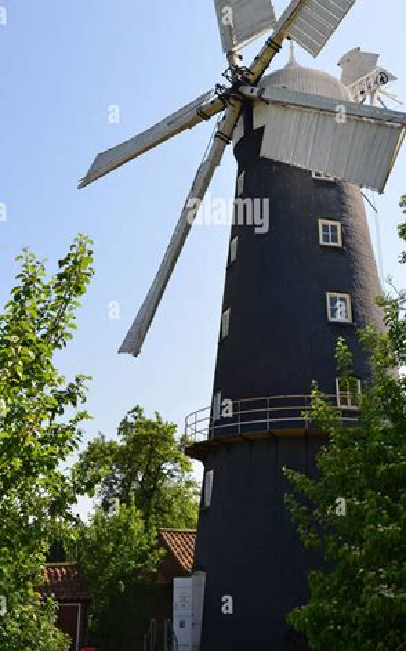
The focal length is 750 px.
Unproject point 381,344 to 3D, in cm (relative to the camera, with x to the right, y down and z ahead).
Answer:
(314, 33, 1323)

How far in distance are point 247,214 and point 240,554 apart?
1023 centimetres

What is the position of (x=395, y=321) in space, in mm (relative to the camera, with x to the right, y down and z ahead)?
(3235, -74, 12600)

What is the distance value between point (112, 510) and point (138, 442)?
6110 millimetres

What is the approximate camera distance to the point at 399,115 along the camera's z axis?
20.1 meters

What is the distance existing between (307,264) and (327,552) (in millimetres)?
13185

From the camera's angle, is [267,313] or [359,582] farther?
[267,313]

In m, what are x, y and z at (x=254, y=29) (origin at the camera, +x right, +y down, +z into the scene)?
(1.77, -10.15, 25.00)

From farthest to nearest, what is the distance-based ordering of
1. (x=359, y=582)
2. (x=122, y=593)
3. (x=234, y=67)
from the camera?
(x=122, y=593) → (x=234, y=67) → (x=359, y=582)

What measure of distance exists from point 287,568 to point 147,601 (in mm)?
12116

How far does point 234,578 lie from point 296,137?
500 inches

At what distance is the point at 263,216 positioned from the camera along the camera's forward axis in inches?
934

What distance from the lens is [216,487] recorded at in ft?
75.5

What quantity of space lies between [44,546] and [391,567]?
156 inches

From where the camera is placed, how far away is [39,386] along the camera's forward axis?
8.44 meters

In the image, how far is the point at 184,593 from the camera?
79.0ft

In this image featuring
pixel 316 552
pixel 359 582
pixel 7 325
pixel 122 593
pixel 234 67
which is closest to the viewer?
pixel 7 325

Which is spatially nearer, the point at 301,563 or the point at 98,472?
the point at 98,472

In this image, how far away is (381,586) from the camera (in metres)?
9.50

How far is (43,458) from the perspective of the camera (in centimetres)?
806

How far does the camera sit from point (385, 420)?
11.8 m

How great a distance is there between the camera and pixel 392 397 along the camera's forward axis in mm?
11285

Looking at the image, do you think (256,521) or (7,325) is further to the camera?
(256,521)
